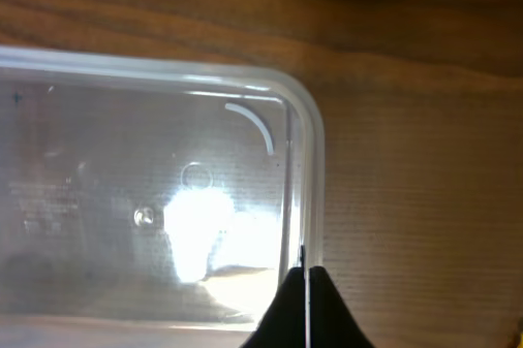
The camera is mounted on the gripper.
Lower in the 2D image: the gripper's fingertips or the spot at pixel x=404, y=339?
the spot at pixel x=404, y=339
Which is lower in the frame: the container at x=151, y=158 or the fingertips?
the fingertips
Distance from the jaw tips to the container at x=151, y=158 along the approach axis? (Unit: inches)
4.4
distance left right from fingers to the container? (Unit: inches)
3.7 left
